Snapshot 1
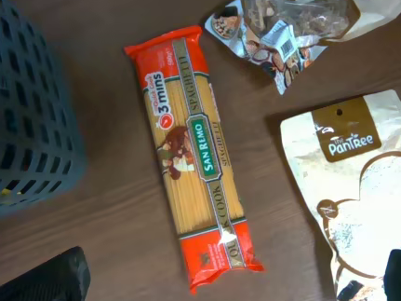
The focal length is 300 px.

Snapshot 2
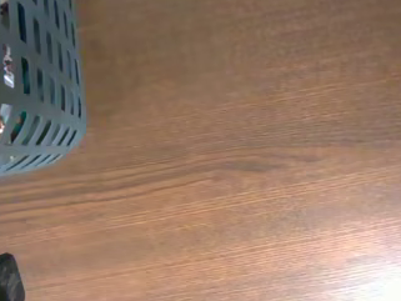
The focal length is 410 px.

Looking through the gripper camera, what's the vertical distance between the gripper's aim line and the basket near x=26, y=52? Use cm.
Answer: Up 1.0 cm
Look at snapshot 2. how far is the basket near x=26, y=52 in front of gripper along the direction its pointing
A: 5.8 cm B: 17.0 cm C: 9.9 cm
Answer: B
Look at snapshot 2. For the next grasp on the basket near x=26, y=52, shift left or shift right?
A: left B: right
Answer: A
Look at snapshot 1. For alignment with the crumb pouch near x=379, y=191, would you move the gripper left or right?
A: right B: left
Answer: A
